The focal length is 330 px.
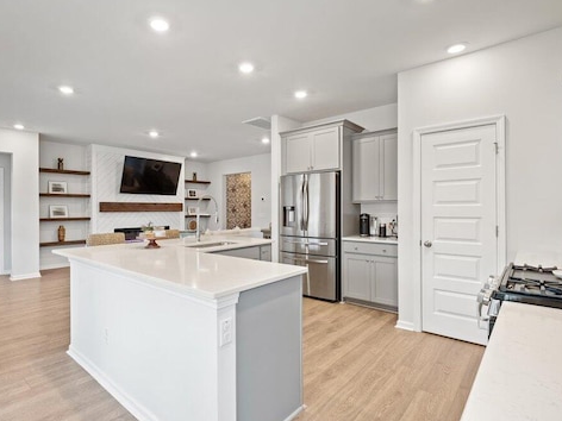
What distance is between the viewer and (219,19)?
2460mm

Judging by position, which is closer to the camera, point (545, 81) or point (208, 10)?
point (208, 10)

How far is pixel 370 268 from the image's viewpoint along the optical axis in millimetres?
4220

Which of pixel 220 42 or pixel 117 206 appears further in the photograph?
pixel 117 206

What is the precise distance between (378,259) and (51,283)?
519 cm

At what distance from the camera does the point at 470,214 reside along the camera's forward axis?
3.19 metres

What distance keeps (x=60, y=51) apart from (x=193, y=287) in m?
2.72

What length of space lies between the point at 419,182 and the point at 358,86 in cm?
139

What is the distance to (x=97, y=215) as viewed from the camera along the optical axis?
263 inches

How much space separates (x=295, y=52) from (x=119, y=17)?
1516 millimetres

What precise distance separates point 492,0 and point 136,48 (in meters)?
2.77

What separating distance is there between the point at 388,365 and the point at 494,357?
2.04m

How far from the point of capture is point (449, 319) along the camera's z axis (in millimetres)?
3294

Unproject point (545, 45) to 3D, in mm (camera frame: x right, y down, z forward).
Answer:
(2118, -1333, 2871)

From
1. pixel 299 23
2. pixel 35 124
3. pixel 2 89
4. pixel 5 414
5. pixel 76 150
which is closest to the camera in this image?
pixel 5 414

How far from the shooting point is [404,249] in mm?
3571

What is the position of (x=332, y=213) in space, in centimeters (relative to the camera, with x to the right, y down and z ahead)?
(67, 4, 447)

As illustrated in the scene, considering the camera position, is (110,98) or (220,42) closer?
(220,42)

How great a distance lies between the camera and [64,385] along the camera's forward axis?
88.6 inches

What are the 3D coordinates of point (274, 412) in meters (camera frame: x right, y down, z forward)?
(-0.05, 1.13, 1.87)

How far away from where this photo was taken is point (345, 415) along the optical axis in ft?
6.76

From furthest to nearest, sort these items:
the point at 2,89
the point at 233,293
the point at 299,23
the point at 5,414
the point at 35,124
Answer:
1. the point at 35,124
2. the point at 2,89
3. the point at 299,23
4. the point at 5,414
5. the point at 233,293

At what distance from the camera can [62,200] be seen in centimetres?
663
